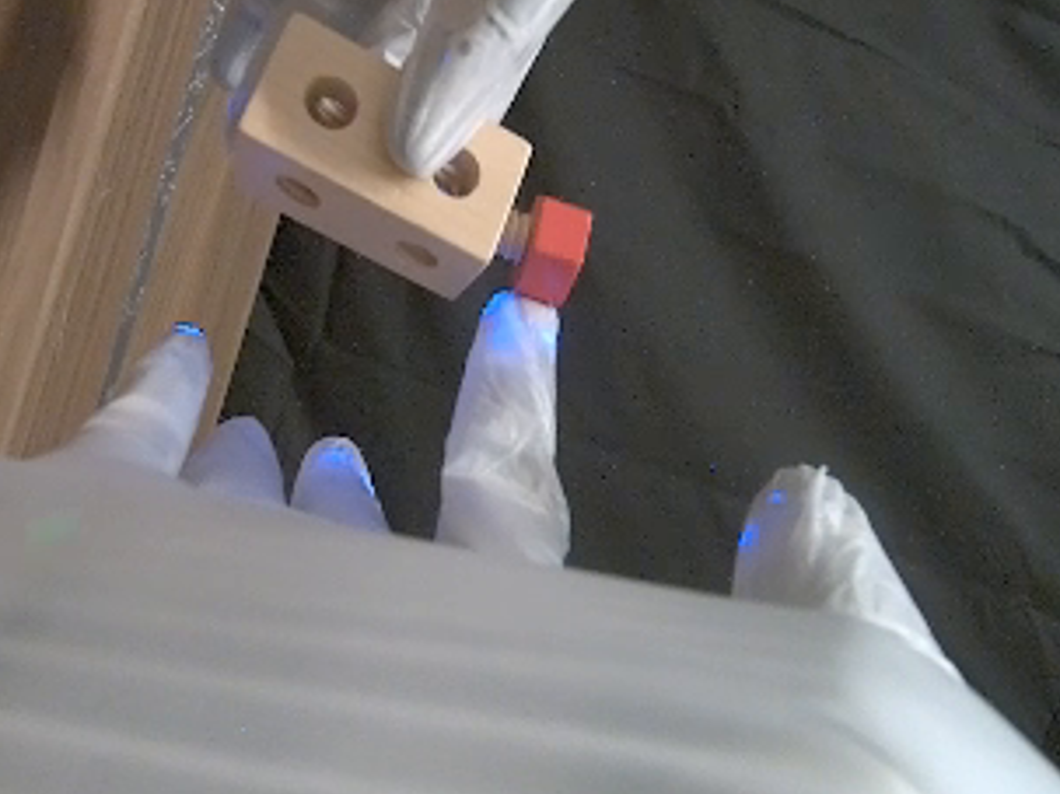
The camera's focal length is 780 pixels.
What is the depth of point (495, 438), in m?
0.127
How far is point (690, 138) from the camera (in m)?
0.657
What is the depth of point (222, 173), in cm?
46.2
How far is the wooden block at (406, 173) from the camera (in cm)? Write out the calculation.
Real size ≈ 5.4 cm
Edge pixels: (252, 92), (502, 224)
Size in pixels = √((502 - 252)² + (224 - 92)²) = 283 px
Depth = focal length × real size / size in pixels = 780 × 5.4 / 283 = 14.9 cm
